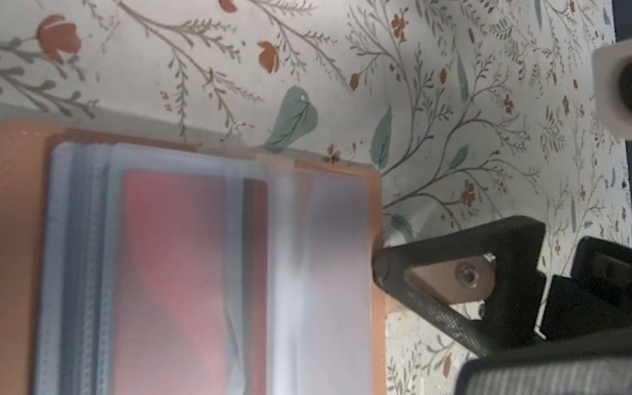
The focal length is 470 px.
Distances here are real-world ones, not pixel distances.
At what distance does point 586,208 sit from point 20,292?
0.48 meters

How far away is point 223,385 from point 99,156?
72 millimetres

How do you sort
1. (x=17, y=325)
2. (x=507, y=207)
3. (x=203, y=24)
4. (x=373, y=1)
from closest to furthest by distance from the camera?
(x=17, y=325) < (x=203, y=24) < (x=373, y=1) < (x=507, y=207)

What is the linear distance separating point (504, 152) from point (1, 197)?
0.31 m

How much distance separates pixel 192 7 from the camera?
154 mm

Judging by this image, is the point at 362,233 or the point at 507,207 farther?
the point at 507,207

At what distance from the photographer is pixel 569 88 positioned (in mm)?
451

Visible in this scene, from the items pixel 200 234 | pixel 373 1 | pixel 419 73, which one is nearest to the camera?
pixel 200 234

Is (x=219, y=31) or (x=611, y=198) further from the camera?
(x=611, y=198)

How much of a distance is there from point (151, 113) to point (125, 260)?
0.05 meters

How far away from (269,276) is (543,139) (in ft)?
1.04

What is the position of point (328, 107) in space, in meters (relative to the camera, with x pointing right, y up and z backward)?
(0.005, 0.037, -0.205)

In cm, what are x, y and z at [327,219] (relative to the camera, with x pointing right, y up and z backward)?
(0.4, -0.7, -19.0)

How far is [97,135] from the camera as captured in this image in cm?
13.0

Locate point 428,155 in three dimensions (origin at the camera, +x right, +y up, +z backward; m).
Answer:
(0.061, 0.023, -0.264)

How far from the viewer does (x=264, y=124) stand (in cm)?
17.7

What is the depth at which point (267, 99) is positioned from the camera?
179mm

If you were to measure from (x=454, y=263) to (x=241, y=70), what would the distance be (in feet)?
0.42

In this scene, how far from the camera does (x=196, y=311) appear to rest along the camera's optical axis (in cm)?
13.6

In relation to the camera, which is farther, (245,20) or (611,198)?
(611,198)

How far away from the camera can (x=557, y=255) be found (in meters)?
0.40

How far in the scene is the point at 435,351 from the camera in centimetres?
26.1

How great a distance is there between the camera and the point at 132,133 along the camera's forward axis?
13.8 centimetres
